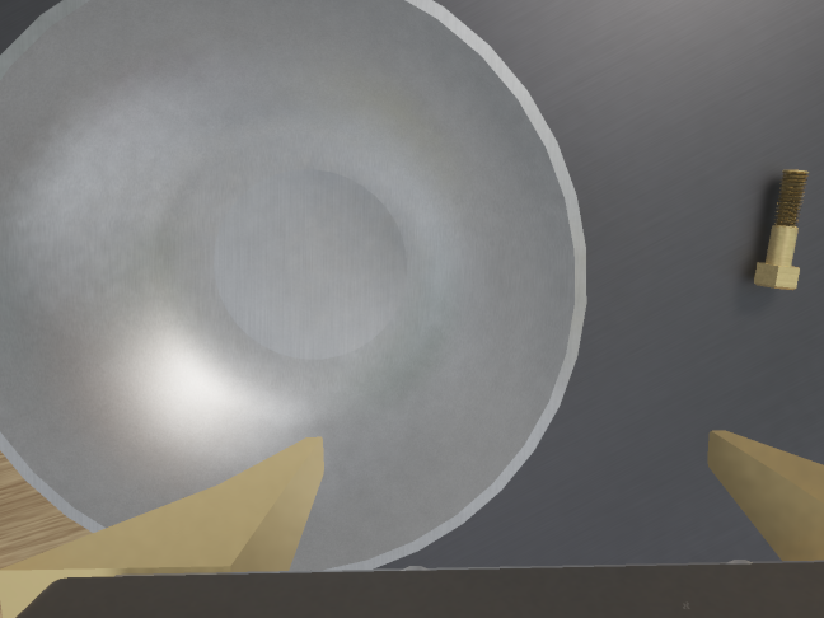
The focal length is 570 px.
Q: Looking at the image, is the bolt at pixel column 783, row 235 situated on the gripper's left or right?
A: Easy: right.
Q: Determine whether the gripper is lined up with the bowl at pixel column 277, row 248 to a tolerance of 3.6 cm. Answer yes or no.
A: no
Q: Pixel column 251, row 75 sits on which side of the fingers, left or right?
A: Left!
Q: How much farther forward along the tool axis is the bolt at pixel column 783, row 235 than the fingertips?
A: Looks like 7.9 cm.
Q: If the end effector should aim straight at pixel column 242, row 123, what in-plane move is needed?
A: You'd go 7.6 cm to the left and 7.2 cm up.
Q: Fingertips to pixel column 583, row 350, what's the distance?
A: I estimate 9.3 cm.
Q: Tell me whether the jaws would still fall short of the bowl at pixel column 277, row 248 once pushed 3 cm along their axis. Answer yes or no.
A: yes
